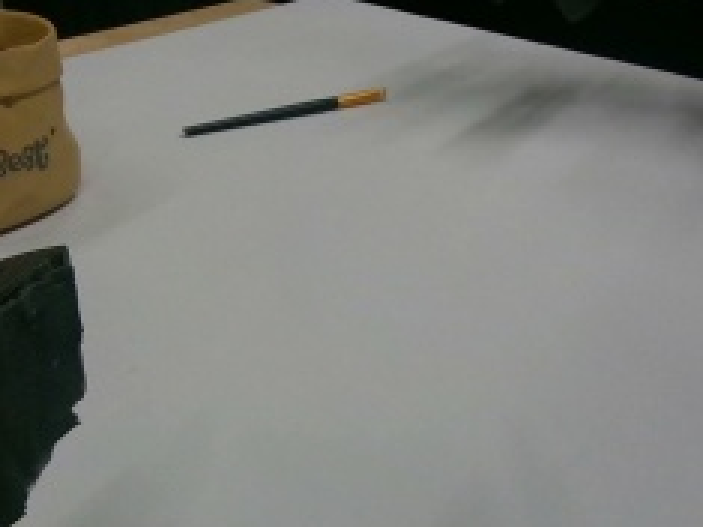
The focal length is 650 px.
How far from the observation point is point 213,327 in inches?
9.56

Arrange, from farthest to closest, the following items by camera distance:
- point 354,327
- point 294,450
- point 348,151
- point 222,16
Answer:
1. point 222,16
2. point 348,151
3. point 354,327
4. point 294,450

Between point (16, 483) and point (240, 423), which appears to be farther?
point (240, 423)

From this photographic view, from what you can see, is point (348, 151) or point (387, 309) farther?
point (348, 151)

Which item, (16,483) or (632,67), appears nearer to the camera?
(16,483)

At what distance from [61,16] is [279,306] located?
97.60 inches

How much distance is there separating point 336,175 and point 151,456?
200 millimetres

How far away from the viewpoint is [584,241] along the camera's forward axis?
0.320 m

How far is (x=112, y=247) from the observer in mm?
280

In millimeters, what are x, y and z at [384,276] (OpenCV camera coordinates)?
(14, 6, 281)

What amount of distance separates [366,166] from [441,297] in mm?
122

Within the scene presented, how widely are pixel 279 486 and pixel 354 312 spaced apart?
86 millimetres

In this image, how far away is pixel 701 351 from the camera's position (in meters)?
0.259

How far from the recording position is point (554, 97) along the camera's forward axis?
19.46 inches

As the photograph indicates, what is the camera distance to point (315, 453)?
200 millimetres

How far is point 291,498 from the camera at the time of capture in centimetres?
18.6

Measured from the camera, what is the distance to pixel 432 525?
183mm

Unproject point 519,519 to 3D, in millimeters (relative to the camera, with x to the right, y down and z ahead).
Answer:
(48, 73, 188)

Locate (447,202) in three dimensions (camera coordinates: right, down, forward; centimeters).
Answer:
(5.0, -3.2, 34.1)

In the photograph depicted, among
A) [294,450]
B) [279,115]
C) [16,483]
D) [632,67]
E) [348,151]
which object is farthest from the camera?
[632,67]

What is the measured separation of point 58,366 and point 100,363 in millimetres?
149

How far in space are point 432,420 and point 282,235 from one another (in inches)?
4.79

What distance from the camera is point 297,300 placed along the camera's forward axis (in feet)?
0.857
